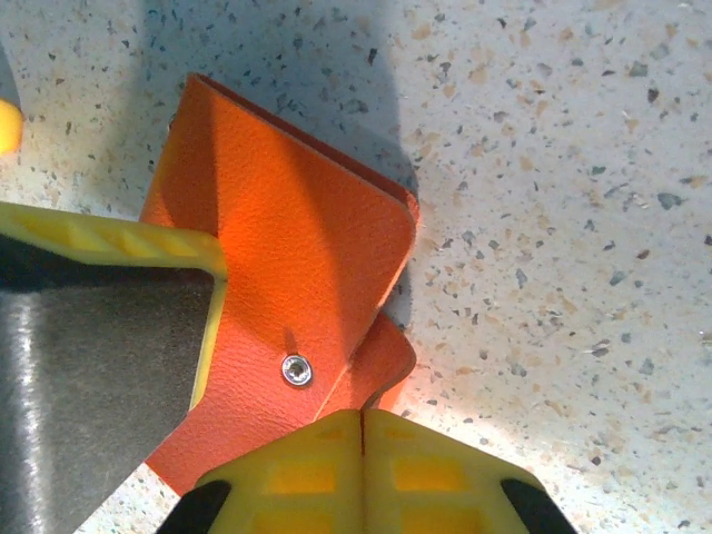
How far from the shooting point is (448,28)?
9.6cm

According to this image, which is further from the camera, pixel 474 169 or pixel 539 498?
pixel 474 169

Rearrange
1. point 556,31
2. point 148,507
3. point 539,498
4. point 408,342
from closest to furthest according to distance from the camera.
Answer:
1. point 539,498
2. point 556,31
3. point 408,342
4. point 148,507

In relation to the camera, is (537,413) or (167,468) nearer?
(537,413)

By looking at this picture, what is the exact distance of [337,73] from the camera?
10.6 centimetres

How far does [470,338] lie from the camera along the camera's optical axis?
0.351 feet

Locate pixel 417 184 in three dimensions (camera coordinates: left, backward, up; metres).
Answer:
(-0.014, -0.105, 0.021)

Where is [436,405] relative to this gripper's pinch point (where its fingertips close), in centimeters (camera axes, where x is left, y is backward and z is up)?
(-1.9, -2.0, 0.0)

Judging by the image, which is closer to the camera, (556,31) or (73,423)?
(73,423)

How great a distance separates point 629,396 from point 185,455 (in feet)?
0.387

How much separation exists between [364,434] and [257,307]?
4.6cm

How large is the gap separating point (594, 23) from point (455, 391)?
0.284 ft

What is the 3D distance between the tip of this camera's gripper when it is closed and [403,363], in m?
0.022

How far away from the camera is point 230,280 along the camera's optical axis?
111 mm

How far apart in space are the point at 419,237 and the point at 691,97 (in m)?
0.060

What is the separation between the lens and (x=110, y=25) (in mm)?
127

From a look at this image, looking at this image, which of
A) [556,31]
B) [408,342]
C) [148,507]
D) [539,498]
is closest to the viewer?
[539,498]

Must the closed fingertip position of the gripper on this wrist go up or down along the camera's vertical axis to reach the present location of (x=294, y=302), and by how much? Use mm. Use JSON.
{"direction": "up", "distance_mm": 27}

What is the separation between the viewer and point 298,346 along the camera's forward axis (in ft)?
0.357

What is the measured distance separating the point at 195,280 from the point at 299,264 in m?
0.032

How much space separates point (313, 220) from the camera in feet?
0.329

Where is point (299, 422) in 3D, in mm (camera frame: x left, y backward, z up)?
(15, -113, -39)

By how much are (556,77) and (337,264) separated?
6.1 cm

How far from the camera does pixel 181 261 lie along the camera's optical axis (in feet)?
0.262

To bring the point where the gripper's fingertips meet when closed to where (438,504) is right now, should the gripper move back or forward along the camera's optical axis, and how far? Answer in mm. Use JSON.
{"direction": "back", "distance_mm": 35}

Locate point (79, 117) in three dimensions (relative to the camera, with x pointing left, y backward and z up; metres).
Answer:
(0.089, -0.137, 0.049)

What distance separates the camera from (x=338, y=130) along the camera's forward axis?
0.109 m
